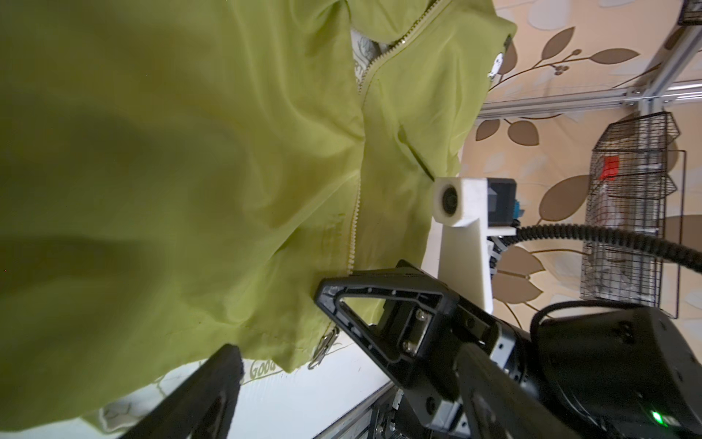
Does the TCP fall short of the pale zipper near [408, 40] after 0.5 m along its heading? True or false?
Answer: false
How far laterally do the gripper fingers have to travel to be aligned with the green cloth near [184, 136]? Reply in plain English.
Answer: 0.071 m to the left to line up with the green cloth near [184, 136].
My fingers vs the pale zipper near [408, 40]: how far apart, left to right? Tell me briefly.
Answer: About 0.062 m to the right, I think.
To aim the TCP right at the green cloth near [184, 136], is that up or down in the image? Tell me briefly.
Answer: Up from the camera's view.
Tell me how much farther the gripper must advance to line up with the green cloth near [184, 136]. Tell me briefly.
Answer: 0.050 m from the fingertips.
